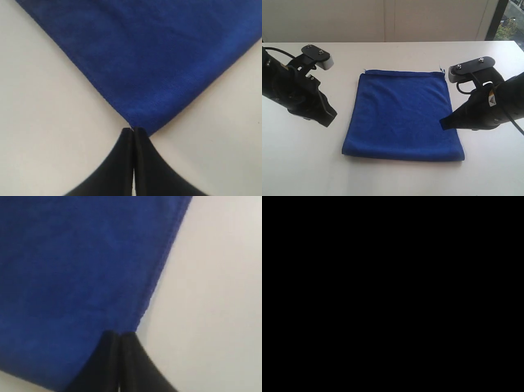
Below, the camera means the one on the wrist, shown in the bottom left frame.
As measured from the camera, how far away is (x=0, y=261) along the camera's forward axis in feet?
0.72

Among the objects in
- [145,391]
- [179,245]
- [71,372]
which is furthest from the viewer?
[179,245]

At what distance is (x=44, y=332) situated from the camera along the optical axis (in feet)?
0.71

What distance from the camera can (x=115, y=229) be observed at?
0.752 feet

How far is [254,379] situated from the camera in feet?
0.78

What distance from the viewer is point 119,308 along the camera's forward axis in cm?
22.4

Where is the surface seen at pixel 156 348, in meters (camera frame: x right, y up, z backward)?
(0.019, -0.041, -0.232)

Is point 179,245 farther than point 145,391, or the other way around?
point 179,245

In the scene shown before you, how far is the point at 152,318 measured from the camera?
9.21 inches

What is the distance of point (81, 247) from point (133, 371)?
15.5cm

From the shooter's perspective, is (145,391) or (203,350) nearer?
(145,391)

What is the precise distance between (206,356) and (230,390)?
0.101 ft

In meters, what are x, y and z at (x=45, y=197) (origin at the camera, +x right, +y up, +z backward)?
(-0.066, 0.074, -0.222)

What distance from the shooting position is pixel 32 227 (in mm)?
223

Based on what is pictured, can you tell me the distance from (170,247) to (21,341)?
13.4cm

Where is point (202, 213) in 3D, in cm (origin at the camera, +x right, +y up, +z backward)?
(5.9, 6.7, -24.6)

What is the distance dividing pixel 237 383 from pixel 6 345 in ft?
0.57

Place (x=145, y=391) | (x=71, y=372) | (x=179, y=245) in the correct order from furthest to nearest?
(x=179, y=245), (x=71, y=372), (x=145, y=391)

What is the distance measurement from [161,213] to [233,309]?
0.313ft

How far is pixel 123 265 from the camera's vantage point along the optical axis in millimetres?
228

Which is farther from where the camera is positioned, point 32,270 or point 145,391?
point 32,270

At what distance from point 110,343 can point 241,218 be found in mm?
193

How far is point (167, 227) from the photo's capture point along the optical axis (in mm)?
235
